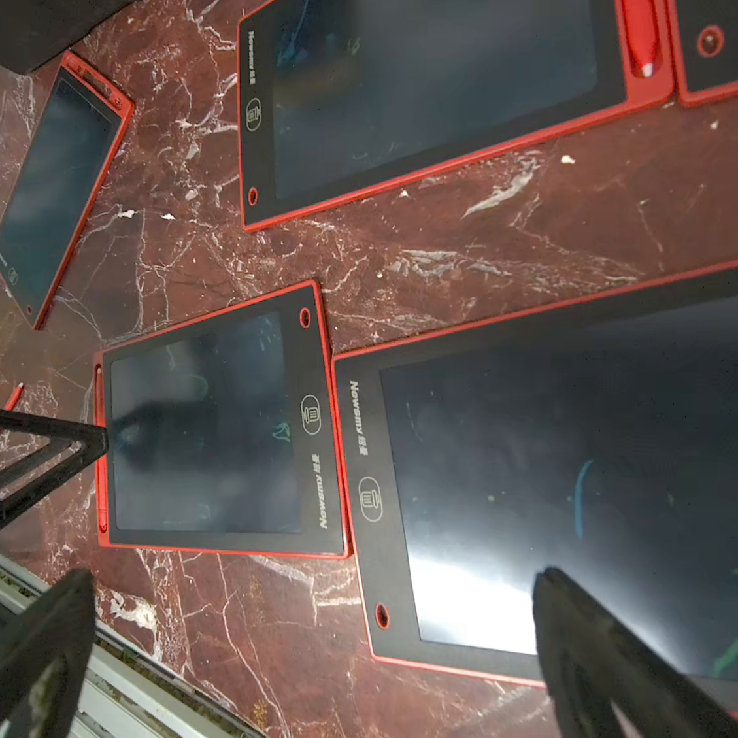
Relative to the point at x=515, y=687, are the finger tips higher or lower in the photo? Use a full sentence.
The finger tips are higher in the photo.
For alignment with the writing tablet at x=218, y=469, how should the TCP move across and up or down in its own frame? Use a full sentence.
In the tool frame, pointing the fingers straight at the writing tablet at x=218, y=469 calls for a shift of 6.1 cm left and 10.9 cm down.
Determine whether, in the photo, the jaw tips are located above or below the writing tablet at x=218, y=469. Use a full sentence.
The jaw tips appear below the writing tablet at x=218, y=469 in the photo.
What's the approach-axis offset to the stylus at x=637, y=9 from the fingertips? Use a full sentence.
Along where the gripper points, the separation between its tips and the stylus at x=637, y=9 is 15.8 cm.
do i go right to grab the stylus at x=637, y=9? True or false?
true
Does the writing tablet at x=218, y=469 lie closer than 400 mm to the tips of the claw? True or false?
true
